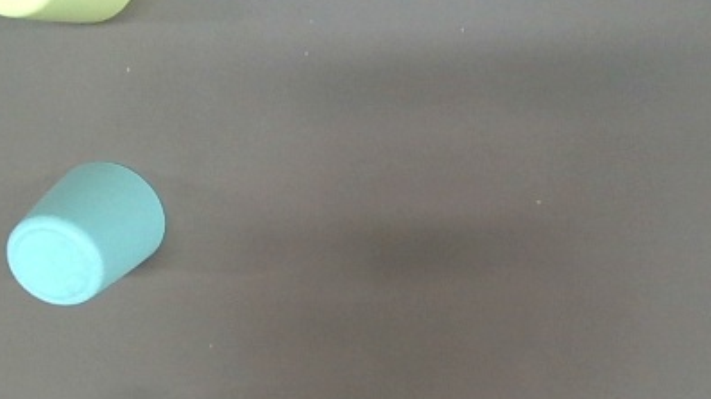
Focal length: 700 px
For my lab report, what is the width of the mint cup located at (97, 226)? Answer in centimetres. 6.3
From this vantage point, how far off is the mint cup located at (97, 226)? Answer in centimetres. 40.0
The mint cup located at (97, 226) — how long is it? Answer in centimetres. 10.1
